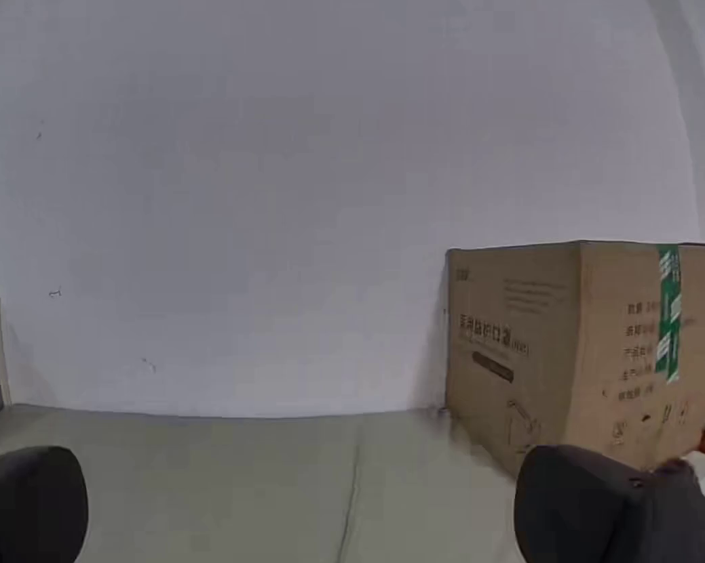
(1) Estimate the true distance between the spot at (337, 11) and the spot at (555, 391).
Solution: 48.2 inches
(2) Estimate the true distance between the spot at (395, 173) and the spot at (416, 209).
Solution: 4.9 inches
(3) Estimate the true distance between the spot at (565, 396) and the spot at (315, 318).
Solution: 27.9 inches
